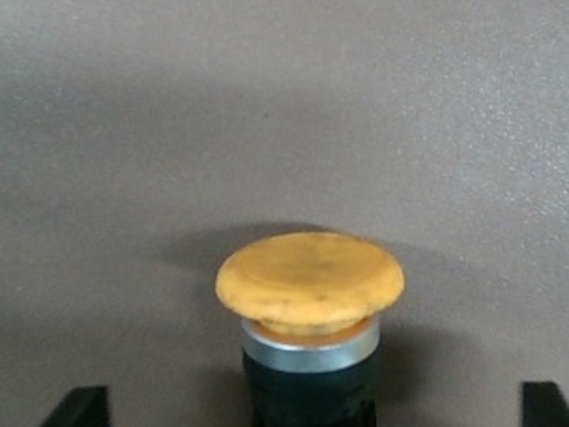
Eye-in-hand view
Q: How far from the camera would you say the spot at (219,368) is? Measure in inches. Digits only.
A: 7.4
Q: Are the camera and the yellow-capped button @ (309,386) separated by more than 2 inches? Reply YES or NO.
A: YES
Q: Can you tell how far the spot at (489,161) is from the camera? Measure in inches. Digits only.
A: 7.0
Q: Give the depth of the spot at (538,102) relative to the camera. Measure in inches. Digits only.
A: 6.9
